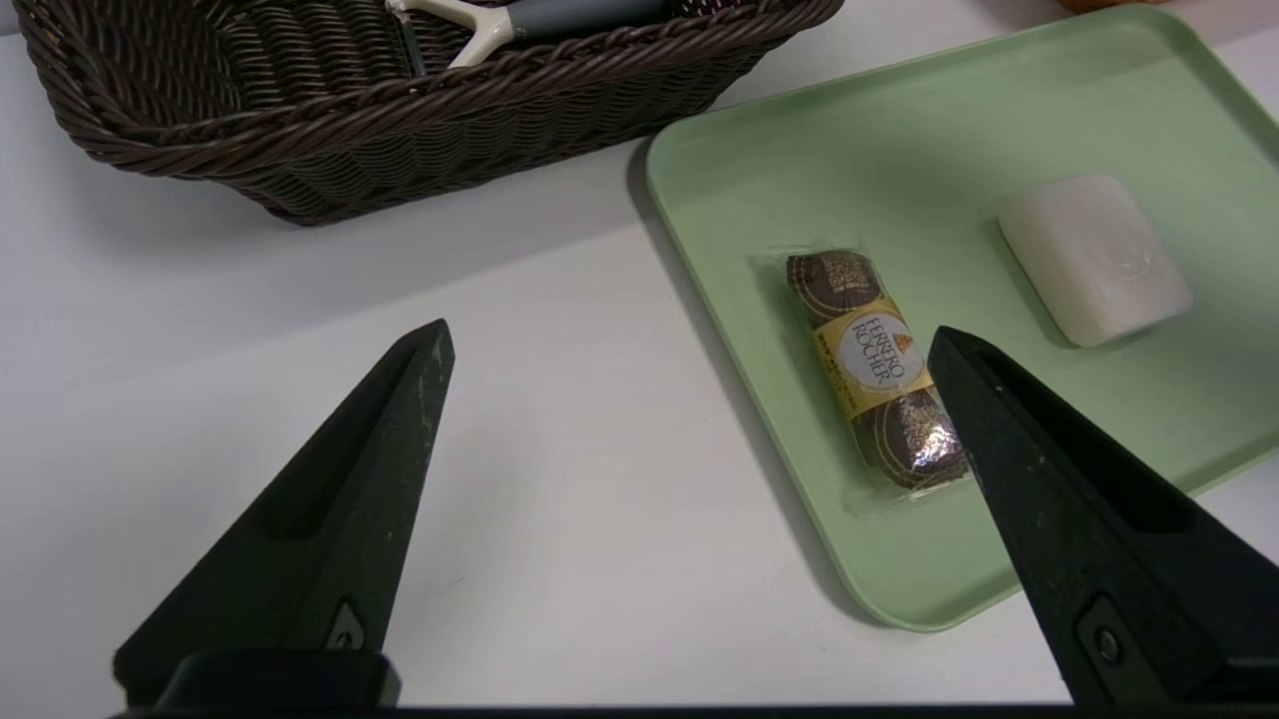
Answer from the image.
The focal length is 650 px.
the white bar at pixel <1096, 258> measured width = 2.7 inches
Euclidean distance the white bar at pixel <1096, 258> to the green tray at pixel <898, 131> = 4.9 inches
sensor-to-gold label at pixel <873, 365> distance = 10.8 inches
